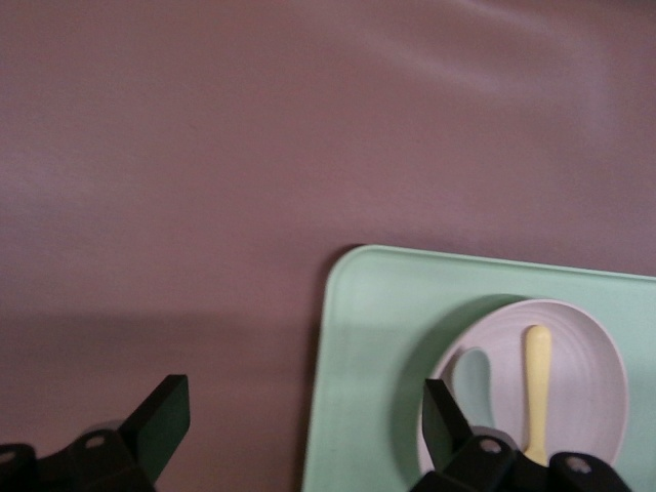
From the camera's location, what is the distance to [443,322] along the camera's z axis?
0.315 metres

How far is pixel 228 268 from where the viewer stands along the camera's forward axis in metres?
0.269

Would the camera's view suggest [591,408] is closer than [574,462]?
No

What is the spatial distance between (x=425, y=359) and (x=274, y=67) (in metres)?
0.243

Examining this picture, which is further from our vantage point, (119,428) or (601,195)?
(601,195)

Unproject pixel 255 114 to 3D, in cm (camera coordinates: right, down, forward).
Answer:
(-5.1, -9.2, 26.9)

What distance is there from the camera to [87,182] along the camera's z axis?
0.799 feet

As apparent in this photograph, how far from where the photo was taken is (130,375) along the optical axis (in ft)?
0.840

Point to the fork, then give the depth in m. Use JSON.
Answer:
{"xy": [536, 384], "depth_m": 0.329}

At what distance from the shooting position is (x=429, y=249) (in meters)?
0.310

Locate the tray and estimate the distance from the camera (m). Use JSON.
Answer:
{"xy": [379, 338], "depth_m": 0.301}

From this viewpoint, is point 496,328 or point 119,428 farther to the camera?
point 496,328

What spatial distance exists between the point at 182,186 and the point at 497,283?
0.831 ft

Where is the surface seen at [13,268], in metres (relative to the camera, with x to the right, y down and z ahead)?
(-0.190, 0.011, 0.236)

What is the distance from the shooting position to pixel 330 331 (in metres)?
0.289

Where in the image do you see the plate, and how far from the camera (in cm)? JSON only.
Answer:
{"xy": [584, 343], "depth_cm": 33.8}

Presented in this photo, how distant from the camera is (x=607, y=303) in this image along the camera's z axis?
0.359 metres

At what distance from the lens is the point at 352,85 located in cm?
28.6

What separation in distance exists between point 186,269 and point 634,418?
1.404 ft

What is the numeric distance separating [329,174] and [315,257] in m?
0.060
